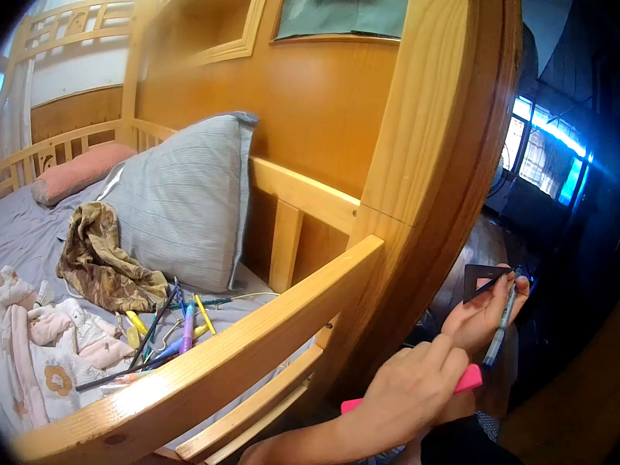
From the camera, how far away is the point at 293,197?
0.439 m

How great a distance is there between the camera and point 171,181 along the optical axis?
17.91 inches

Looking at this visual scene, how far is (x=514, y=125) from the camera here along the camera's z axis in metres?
2.834

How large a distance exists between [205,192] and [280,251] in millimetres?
201

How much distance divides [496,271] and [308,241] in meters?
0.369

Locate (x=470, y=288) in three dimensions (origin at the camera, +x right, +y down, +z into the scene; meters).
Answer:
(0.166, 0.057, 0.202)

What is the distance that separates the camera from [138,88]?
120.7 cm

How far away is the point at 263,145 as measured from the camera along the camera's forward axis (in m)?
0.556

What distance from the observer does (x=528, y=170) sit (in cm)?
219.2

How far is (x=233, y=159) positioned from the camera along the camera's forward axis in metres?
0.461

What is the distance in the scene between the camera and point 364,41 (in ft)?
0.991

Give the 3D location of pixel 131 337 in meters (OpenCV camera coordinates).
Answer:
(-0.329, 0.188, 0.313)

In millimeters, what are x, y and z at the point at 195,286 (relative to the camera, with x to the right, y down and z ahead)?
(-245, 114, 461)

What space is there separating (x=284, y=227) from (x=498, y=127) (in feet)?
1.385

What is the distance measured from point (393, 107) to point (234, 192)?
356mm

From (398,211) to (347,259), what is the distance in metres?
0.081

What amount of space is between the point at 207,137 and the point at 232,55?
11.03 inches

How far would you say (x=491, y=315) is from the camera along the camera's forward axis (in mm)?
184
